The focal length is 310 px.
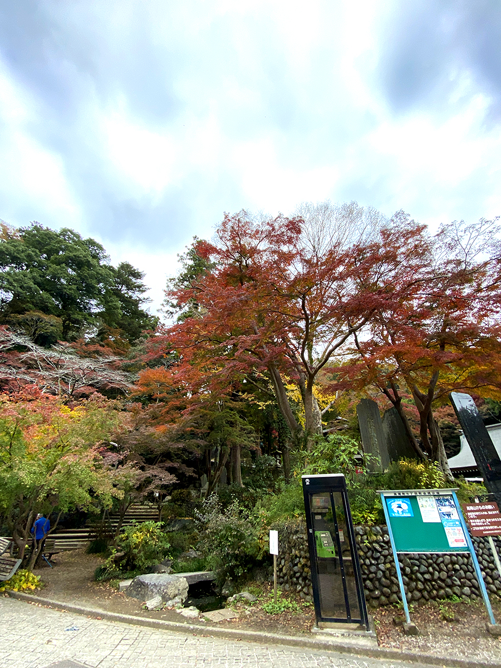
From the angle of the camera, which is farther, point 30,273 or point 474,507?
point 30,273

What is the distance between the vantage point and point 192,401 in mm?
10930

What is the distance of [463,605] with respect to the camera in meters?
4.79

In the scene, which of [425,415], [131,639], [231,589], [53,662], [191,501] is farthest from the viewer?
[191,501]

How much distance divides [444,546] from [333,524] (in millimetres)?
1562

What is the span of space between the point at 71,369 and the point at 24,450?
681 cm

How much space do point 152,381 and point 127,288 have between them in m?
18.7

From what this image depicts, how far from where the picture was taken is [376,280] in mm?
7633

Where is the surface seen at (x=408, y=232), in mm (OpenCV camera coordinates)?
(3952, -2521, 7691)

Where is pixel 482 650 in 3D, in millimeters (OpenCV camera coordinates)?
(2850, 3891, 3789)

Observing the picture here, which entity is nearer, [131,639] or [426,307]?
[131,639]

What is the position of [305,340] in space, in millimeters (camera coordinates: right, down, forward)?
(1432, 166, 7969)

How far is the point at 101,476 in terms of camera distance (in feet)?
23.1

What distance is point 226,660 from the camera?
12.2 ft

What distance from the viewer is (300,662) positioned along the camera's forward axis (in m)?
3.65

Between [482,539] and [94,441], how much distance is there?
8.44 m

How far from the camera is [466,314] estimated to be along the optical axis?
699cm

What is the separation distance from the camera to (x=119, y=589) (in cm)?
675

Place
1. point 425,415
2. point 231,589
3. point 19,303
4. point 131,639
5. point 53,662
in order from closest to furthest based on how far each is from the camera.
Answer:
point 53,662, point 131,639, point 231,589, point 425,415, point 19,303

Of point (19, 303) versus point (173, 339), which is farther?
point (19, 303)

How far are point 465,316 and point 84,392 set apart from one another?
1331 centimetres

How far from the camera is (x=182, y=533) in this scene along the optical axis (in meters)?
10.3

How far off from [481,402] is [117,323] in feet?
78.0
